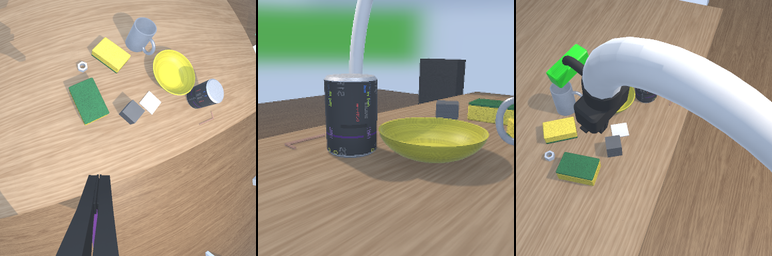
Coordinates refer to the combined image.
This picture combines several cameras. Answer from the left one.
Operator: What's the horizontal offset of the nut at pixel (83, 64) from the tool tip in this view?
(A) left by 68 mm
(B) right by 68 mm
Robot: A
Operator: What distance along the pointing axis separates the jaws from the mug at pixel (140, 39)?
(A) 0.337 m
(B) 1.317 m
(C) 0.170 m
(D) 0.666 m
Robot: A
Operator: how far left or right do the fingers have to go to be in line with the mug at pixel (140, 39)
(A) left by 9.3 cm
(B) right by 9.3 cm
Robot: B
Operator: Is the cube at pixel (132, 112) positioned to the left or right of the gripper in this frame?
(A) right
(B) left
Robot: A
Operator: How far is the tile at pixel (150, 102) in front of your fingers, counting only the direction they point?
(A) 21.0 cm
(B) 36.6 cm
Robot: B
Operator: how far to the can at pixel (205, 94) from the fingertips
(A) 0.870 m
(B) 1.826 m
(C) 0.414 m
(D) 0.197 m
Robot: C
